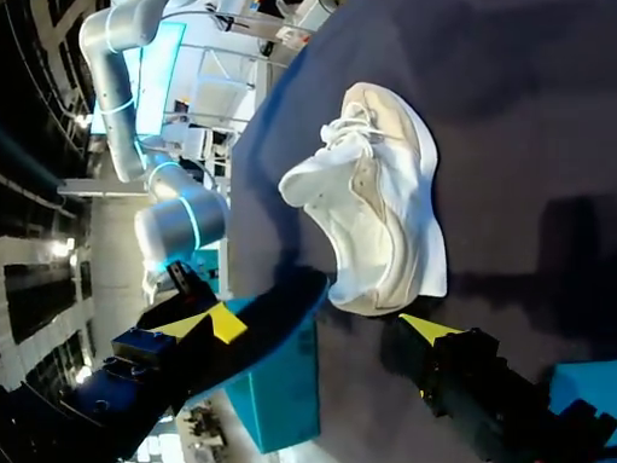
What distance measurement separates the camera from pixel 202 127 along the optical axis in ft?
10.777

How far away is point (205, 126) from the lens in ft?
11.011

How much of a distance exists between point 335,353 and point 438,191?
0.321 metres

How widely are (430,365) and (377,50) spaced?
1.381ft

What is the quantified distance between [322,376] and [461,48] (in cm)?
57.1

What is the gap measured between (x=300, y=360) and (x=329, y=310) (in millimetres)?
123

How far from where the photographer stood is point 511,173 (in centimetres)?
17.9

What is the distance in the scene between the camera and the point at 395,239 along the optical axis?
0.700ft

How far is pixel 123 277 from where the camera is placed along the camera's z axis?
19.462 ft

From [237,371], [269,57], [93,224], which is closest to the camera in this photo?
[237,371]

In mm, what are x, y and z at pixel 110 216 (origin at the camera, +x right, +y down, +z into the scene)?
(-5745, -364, 5782)

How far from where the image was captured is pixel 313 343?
1.527 ft

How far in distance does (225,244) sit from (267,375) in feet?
3.855

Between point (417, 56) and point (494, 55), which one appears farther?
point (417, 56)

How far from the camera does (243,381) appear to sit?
71.6 cm

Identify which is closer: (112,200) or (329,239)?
(329,239)

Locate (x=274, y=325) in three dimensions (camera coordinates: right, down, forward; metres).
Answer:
(-0.025, 0.071, 0.183)

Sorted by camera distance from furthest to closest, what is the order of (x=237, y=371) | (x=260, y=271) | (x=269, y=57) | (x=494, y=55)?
(x=269, y=57) > (x=260, y=271) > (x=494, y=55) > (x=237, y=371)

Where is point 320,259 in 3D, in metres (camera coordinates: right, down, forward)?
(0.022, 0.051, 0.463)

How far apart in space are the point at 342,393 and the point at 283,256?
0.334 m

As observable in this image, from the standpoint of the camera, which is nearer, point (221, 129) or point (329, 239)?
point (329, 239)

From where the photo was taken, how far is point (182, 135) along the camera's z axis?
3.217 metres

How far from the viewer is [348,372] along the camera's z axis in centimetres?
37.9
